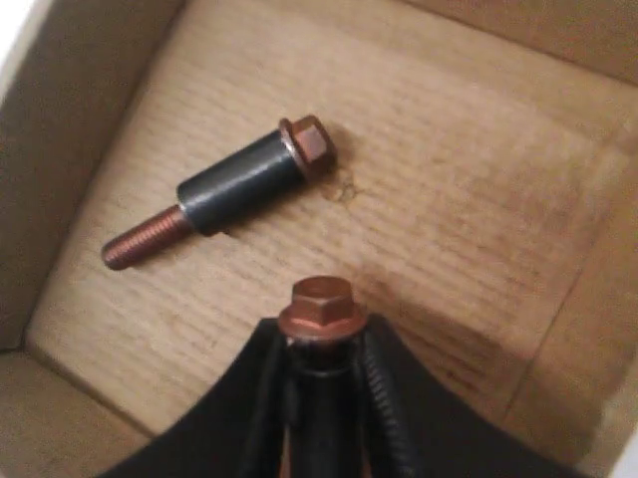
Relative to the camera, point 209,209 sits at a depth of 13.4 centimetres.
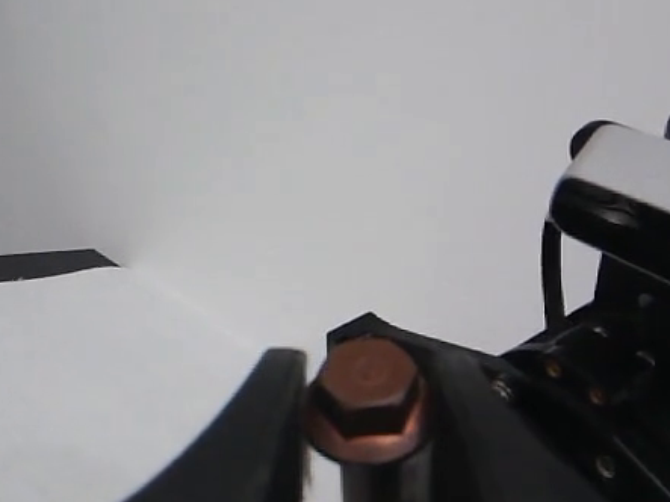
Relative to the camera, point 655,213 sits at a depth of 17.6 centimetres.
